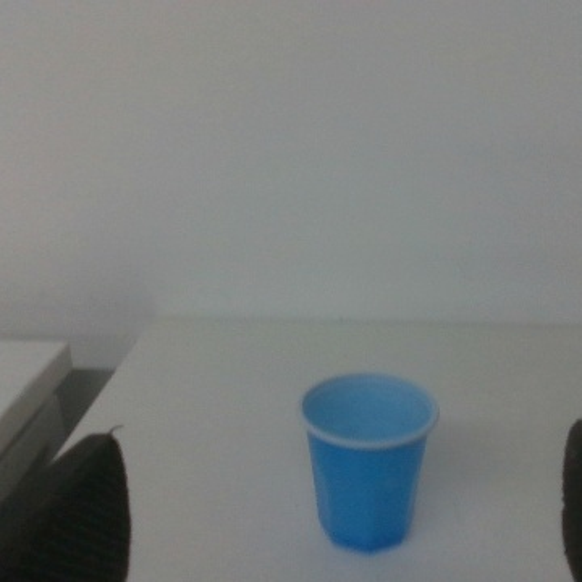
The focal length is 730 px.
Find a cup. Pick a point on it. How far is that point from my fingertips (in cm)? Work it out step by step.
Where the fingertips would meet: pixel (354, 470), depth ≈ 11.9 cm
Cup: pixel (369, 461), depth ≈ 35.2 cm
Ahead = object depth - fingertip depth = 35.2 - 11.9 = 23.3 cm
Right of the fingertips ≈ 1.5 cm
Down from the fingertips ≈ 5.2 cm
Distance = √(ahead² + right² + down²) = √(23.3² + 1.5² + 5.2²) = 23.9 cm
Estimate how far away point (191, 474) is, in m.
0.442
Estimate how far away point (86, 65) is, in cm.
57.9
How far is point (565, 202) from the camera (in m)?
0.599
